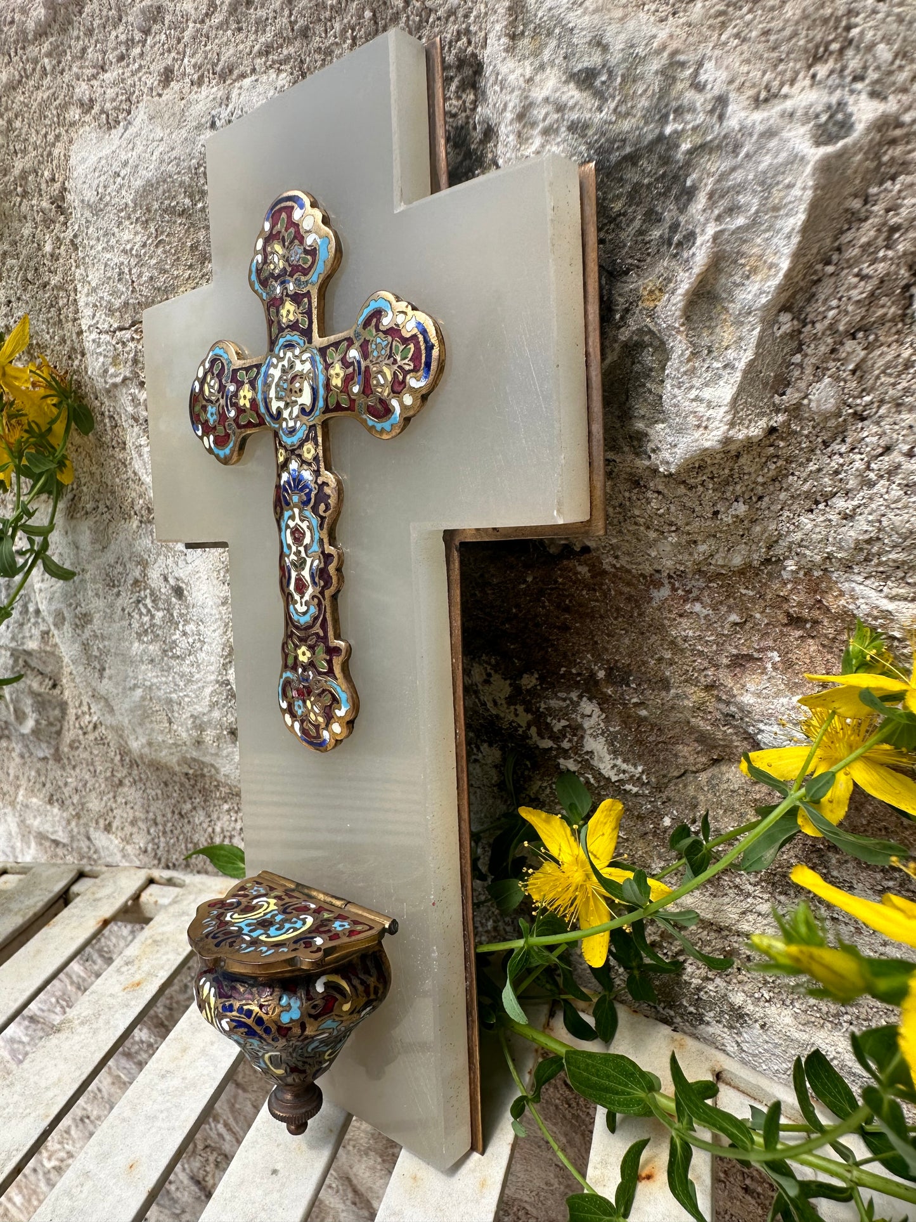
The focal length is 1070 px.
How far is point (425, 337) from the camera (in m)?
0.188
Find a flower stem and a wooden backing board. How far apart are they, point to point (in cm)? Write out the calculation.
Flower stem: pixel (693, 881), depth: about 18.1 cm
Wooden backing board: pixel (512, 534), depth: about 18.7 cm
Gap across the image: about 6.6 cm
Depth gap = 18.7 - 18.1 = 0.6 cm
Total distance = sqrt(gap across the image^2 + depth gap^2) = sqrt(6.6^2 + 0.6^2) = 6.6 cm
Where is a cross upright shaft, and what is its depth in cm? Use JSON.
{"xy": [297, 420], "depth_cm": 20.9}
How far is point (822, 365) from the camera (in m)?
0.184
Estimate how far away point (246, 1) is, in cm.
24.1
